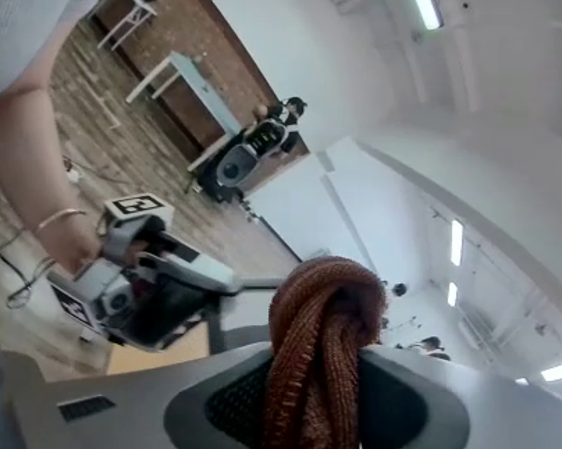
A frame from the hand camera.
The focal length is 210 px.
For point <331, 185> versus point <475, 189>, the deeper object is point <331, 185>.
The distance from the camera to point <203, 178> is 2.6 m.
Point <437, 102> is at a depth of 2.5 m.
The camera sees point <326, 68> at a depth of 3.0 m.
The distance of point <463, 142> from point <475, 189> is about 0.8 m.
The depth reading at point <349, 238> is 4.8 m.
